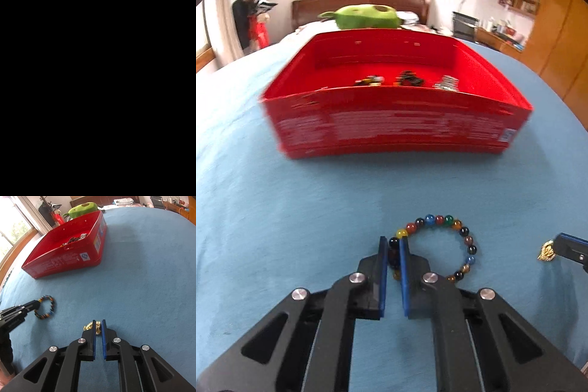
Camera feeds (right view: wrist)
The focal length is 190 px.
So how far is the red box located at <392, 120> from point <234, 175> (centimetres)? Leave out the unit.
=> 17.1
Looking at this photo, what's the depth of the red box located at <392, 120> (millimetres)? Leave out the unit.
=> 136
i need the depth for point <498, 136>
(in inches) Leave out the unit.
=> 6.4
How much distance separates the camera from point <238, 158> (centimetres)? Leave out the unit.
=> 15.3
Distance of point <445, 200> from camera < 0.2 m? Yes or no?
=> Yes.
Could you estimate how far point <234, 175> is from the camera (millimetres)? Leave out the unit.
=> 143
